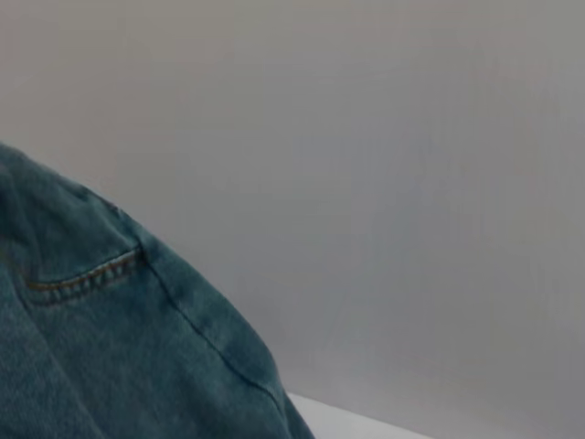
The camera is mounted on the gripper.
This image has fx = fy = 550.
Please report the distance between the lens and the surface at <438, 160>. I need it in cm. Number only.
32.9
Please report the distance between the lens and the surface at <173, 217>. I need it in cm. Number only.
42.6
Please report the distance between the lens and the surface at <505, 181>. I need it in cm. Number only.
31.6
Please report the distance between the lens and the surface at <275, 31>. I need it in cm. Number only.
34.7
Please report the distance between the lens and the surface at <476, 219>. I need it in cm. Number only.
33.0
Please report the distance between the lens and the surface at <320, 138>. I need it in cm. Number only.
35.6
